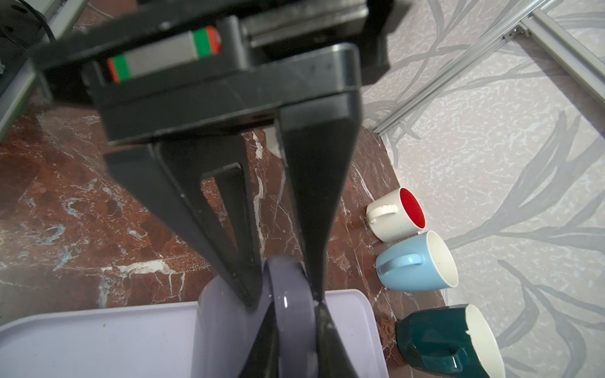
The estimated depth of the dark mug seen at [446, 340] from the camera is 281 mm.
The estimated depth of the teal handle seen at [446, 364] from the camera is 250 mm.
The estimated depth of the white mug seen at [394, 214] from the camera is 390 mm.
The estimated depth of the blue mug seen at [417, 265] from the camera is 321 mm.
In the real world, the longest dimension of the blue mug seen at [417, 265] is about 125 mm.
